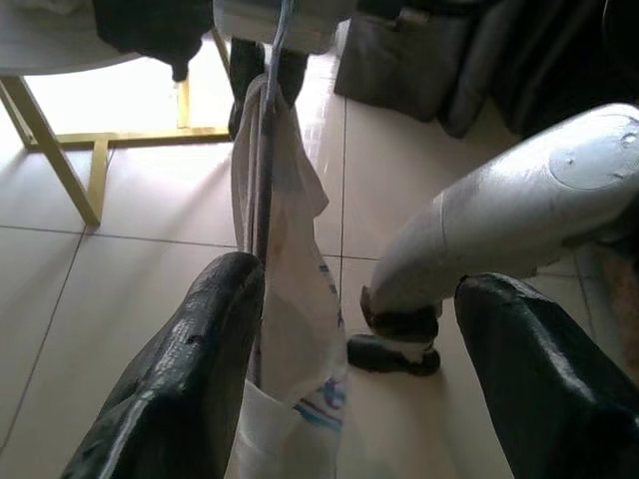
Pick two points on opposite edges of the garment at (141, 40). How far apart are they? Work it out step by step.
Actual size ≈ 12.9 cm
Opposite edges: (103, 40), (201, 40)
Size in pixels = 201 - 103 = 98 px
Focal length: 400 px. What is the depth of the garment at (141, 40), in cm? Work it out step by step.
Distance = focal length × actual size / size in pixels = 400 × 12.9 / 98 = 52.7 cm
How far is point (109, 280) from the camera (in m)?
0.839
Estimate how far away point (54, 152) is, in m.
0.745
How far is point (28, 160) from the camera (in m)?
0.930
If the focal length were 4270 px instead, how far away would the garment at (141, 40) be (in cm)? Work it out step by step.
Distance = focal length × actual size / size in pixels = 4270 × 12.9 / 98 = 562.1 cm
